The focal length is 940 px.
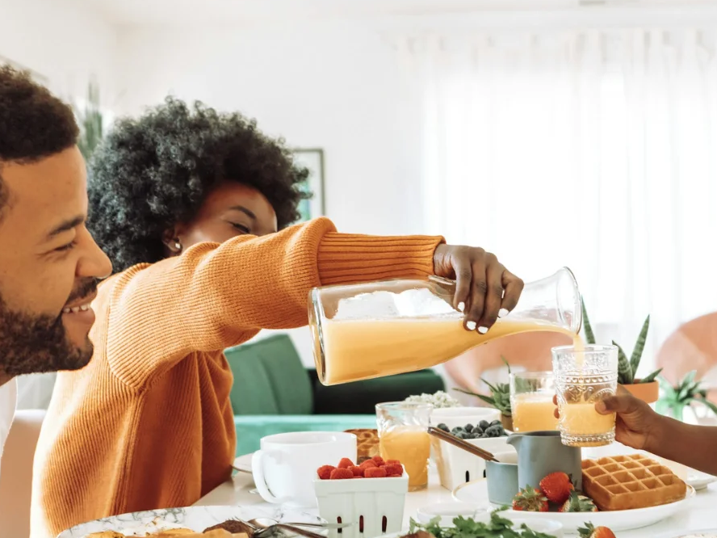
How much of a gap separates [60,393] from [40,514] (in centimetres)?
19

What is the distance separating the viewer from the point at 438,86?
5.66m

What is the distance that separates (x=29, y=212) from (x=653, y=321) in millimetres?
5013

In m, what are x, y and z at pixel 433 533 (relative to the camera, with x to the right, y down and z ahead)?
(0.08, 0.27, 0.97)

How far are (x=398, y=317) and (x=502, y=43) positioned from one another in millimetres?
4847

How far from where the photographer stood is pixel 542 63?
222 inches

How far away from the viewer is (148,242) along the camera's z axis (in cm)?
212

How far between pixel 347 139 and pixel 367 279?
4710 millimetres

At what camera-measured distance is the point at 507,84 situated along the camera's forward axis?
5644 millimetres

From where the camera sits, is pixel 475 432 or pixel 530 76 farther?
pixel 530 76

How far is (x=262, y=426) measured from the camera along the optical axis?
3.26m

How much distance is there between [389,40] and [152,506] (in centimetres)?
455

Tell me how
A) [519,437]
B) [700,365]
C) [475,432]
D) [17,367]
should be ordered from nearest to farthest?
[17,367], [519,437], [475,432], [700,365]

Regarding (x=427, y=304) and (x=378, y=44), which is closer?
(x=427, y=304)

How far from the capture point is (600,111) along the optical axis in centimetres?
560

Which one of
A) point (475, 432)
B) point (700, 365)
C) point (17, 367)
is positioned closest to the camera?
point (17, 367)

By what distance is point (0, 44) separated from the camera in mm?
4309

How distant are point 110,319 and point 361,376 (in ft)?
1.34

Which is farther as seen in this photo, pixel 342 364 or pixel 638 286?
pixel 638 286

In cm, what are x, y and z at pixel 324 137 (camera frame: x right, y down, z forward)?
(-21, -80, 579)

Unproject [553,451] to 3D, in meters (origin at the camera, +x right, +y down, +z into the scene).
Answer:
(0.26, 0.24, 1.25)

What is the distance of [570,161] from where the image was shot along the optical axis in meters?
5.60

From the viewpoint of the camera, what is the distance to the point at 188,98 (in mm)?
5821
